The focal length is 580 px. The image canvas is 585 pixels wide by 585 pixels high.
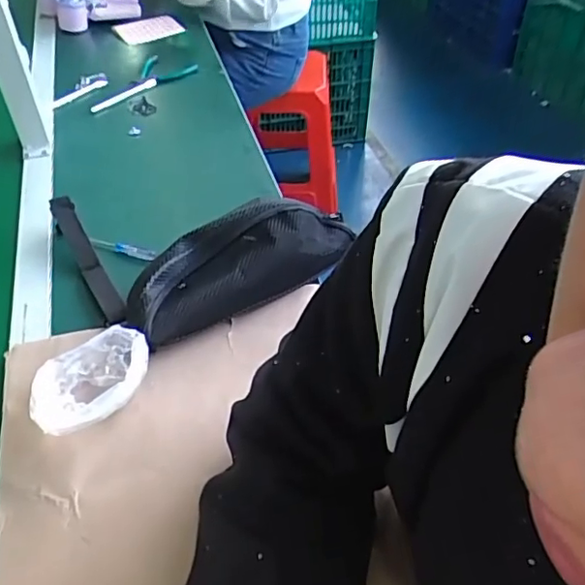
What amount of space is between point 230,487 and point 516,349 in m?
0.248

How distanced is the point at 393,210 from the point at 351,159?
2.032 m

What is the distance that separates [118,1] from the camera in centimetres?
125.8

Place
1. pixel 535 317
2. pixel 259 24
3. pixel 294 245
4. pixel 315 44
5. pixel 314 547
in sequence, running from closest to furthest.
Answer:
1. pixel 535 317
2. pixel 314 547
3. pixel 294 245
4. pixel 259 24
5. pixel 315 44

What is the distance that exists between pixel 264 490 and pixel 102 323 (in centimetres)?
30.9

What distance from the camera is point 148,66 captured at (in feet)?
3.517

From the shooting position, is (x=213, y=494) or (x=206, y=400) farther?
(x=206, y=400)

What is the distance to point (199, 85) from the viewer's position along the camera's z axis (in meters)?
1.039

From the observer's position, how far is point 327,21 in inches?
77.92

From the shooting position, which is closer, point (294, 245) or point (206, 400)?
point (206, 400)

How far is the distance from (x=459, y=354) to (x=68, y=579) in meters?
0.340

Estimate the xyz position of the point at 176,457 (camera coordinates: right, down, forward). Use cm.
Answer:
(-9.8, 14.0, 49.7)

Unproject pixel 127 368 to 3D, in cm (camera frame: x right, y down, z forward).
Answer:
(-15.3, 7.1, 54.3)

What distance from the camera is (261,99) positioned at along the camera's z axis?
1.551m

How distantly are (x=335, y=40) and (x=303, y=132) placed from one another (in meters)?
0.326

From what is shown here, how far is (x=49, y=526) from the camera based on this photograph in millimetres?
454

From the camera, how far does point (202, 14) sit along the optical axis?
1.325 metres

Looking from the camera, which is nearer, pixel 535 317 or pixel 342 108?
pixel 535 317

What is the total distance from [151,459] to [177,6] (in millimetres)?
1098

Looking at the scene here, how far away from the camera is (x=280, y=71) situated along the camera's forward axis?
1521 millimetres

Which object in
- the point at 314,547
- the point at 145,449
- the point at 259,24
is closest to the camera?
the point at 314,547

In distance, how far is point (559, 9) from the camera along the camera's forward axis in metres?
2.364

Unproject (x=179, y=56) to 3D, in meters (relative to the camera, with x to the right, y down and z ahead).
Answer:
(-0.215, -0.450, 1.115)
